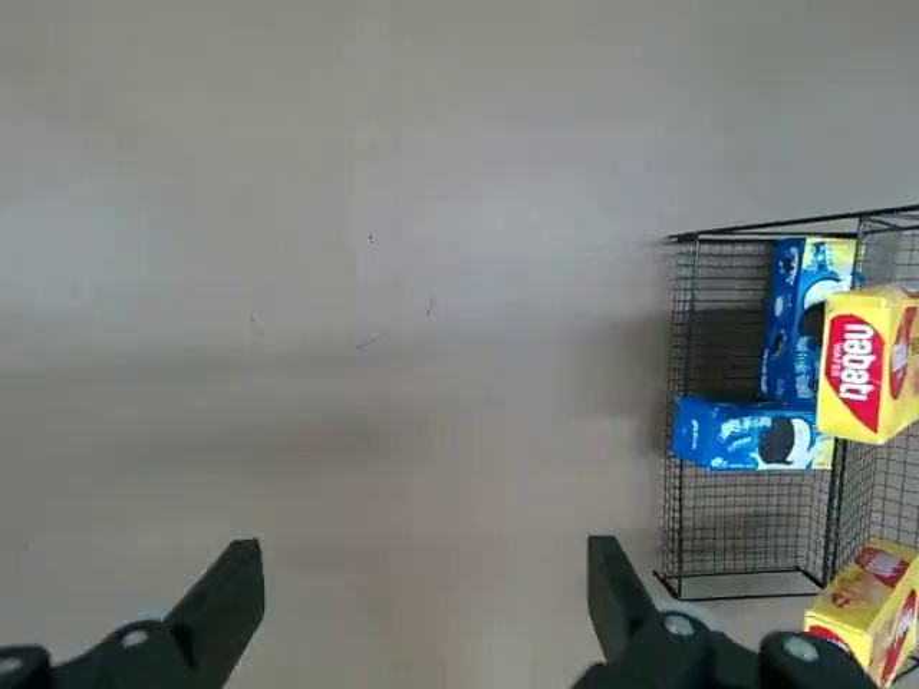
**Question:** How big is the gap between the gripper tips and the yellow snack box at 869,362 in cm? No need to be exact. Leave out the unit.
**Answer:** 32

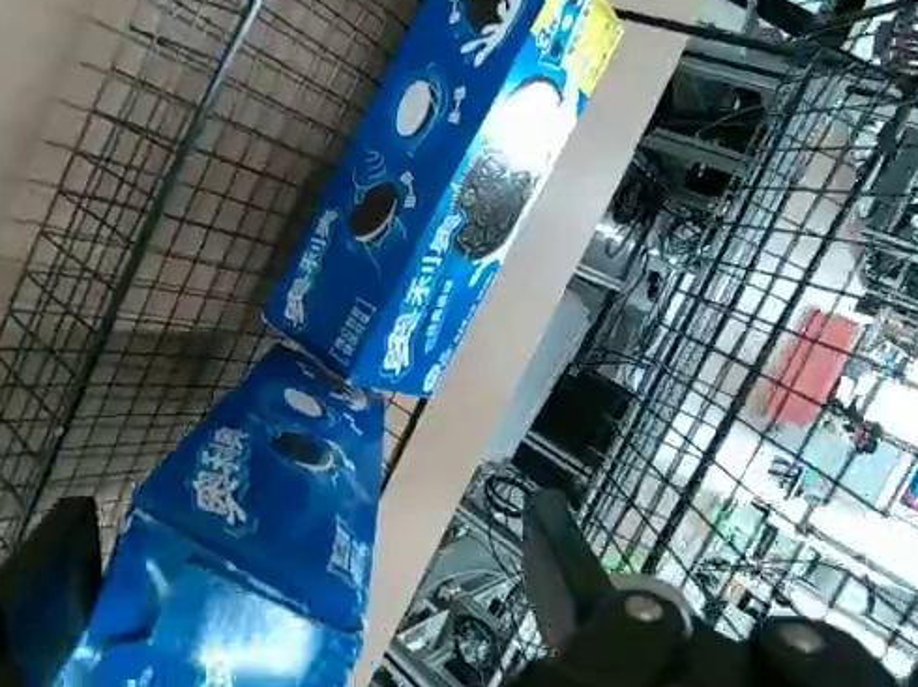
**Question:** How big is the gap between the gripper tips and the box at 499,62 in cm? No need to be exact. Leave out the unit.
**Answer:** 17

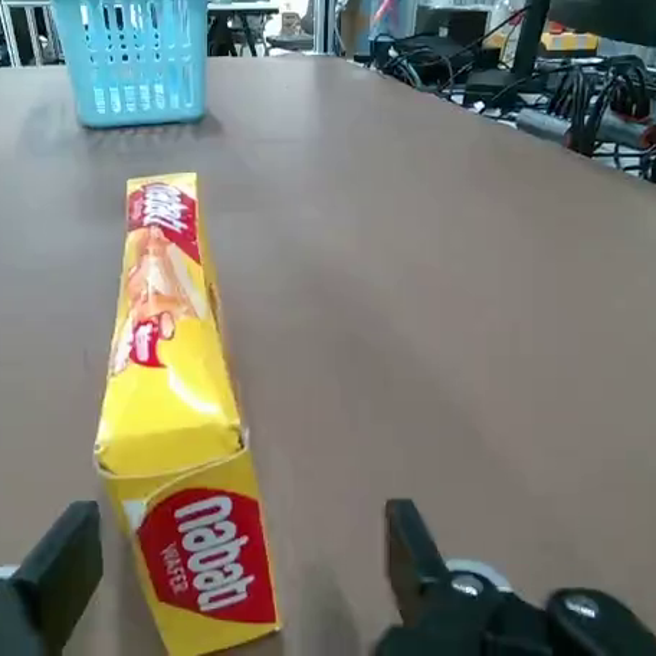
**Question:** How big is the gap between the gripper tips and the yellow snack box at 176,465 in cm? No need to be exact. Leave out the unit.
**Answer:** 4

